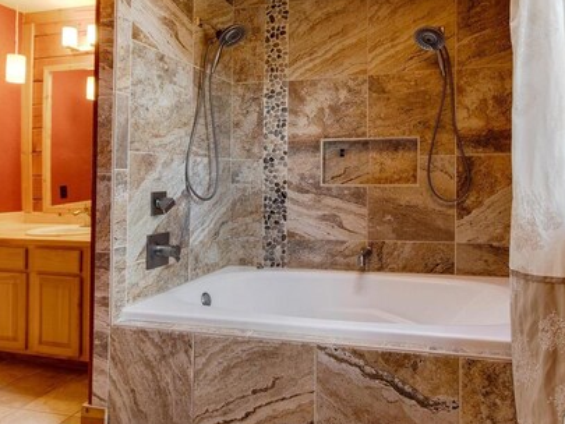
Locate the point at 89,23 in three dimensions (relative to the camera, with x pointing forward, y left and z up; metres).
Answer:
(3.28, 1.37, 1.35)

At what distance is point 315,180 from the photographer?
2786 mm

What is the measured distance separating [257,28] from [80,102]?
140cm

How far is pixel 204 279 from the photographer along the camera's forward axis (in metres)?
2.57

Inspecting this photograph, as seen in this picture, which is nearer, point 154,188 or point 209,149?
point 154,188

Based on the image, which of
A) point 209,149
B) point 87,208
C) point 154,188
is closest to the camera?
point 154,188

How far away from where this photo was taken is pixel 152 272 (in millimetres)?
2249

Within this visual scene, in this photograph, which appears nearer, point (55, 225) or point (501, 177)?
point (501, 177)

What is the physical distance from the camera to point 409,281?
2521mm

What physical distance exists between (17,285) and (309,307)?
166cm

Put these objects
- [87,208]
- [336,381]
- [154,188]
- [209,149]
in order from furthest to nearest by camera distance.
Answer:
[87,208] > [209,149] > [154,188] > [336,381]

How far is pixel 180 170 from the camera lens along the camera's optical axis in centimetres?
245

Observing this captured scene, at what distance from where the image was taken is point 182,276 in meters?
2.49

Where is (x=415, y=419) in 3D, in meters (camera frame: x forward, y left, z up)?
(1.65, -0.45, -0.70)

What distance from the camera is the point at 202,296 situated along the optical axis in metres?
2.41

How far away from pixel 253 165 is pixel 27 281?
56.8 inches

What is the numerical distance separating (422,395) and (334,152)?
148 centimetres

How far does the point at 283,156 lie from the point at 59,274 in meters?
1.42

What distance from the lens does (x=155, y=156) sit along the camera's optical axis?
224 cm

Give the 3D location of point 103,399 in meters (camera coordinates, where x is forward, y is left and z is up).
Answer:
(2.05, 0.74, -0.78)

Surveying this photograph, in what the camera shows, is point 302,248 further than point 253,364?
Yes

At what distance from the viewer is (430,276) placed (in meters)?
2.53

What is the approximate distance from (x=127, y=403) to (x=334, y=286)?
120 centimetres
